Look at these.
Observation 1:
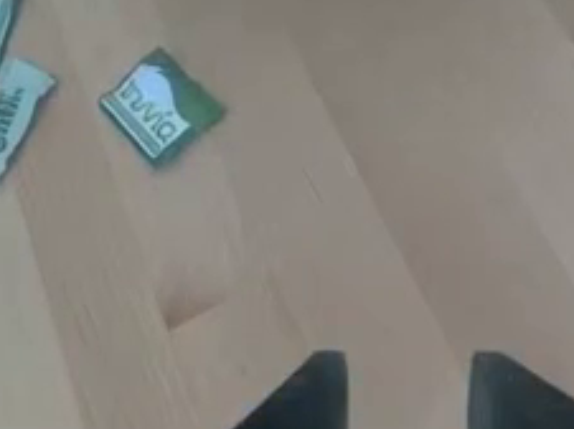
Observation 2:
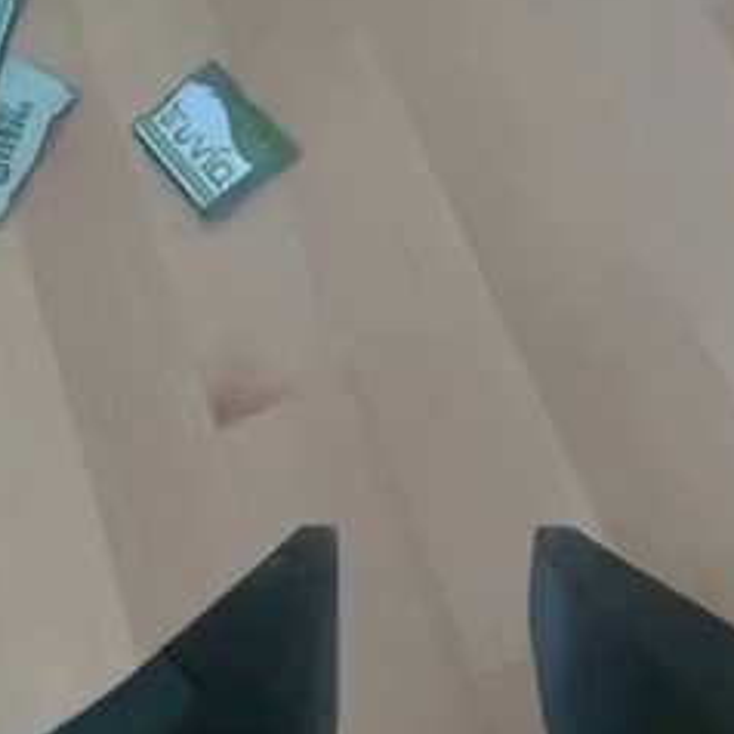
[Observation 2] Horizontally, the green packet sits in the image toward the left.
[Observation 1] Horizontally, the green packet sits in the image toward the left.
